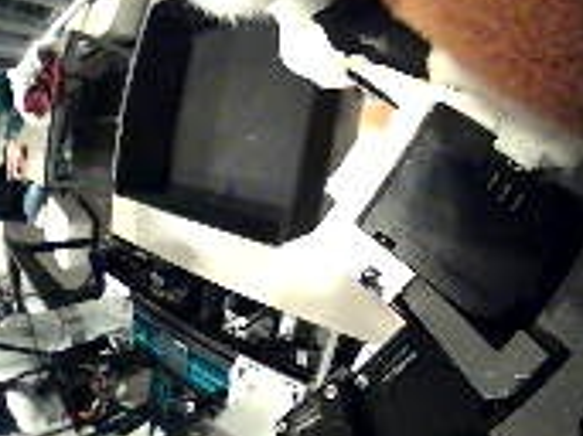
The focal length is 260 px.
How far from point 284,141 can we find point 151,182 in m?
0.301

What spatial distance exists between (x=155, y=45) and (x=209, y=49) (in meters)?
0.118

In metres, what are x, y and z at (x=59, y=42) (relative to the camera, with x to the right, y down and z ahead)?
(-1.452, -1.143, 1.015)

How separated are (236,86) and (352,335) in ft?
1.630

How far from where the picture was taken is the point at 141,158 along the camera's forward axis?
46.4 centimetres

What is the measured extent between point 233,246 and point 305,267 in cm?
15.0

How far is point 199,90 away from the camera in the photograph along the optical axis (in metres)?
0.495

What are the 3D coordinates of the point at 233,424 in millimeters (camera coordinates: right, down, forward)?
(-79, 309, 313)

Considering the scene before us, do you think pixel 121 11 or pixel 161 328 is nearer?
pixel 161 328

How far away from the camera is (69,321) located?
1.441 feet

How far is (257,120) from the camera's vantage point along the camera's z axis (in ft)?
1.453

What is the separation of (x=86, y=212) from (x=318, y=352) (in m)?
2.354

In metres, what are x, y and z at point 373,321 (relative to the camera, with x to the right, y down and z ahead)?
(0.133, 0.165, 0.389)

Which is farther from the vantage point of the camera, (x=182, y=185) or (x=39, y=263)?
(x=39, y=263)

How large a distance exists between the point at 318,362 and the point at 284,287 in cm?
49.0

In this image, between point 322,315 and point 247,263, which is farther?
point 247,263

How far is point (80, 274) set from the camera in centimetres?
217.5

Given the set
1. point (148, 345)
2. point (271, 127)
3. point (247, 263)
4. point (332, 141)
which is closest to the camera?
point (332, 141)

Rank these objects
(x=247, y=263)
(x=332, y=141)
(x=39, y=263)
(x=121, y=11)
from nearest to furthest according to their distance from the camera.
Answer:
(x=332, y=141) < (x=247, y=263) < (x=39, y=263) < (x=121, y=11)

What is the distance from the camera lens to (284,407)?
0.375 m

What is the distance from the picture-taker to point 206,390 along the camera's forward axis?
18.85 inches

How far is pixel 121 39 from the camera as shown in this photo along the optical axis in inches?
57.02

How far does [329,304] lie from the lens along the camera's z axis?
1.372ft
